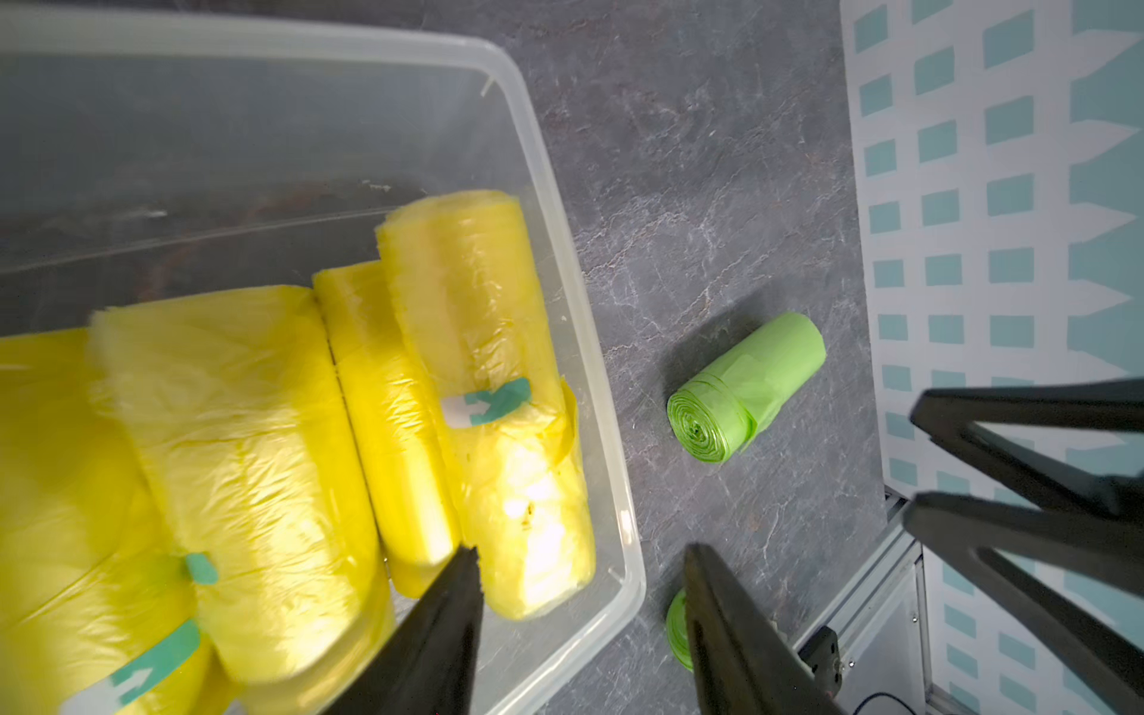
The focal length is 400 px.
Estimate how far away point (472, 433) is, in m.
0.130
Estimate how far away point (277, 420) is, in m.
0.127
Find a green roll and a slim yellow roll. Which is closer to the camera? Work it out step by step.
Green roll: at (729, 403), depth ≈ 25.1 cm
Slim yellow roll: at (391, 403), depth ≈ 14.8 cm
Depths: 14.8 < 25.1
Answer: slim yellow roll
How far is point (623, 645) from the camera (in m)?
0.276
